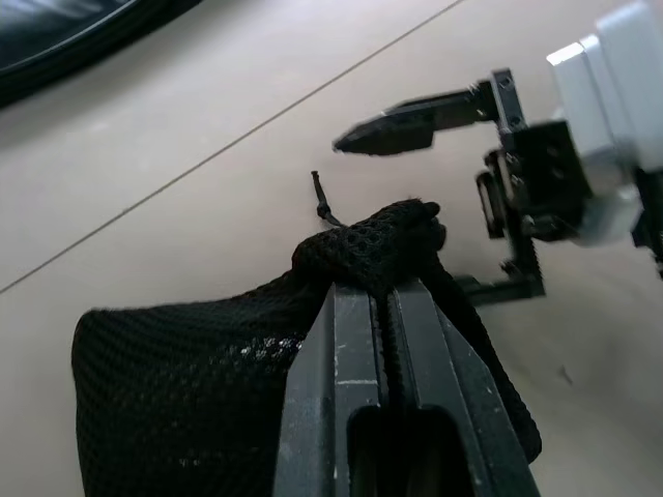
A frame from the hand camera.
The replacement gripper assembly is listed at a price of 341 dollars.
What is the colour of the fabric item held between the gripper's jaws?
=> Black
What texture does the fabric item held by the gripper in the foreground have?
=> An open mesh texture
Identify whichever of the black drawstring pouch located at (186, 383) and pixel (124, 60) lies farther from the camera.
=> pixel (124, 60)
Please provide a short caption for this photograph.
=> A gripper holds a black mesh item above a pale surface, with another robotic gripper nearby.
Figure out whether pixel (321, 175) or pixel (111, 443) is nearer the camera.
=> pixel (111, 443)
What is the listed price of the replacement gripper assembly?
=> The listed price of the replacement gripper assembly is 341 dollars.
How far off is pixel (661, 302) from whoever took this picture in m? Just the number.
=> 0.226
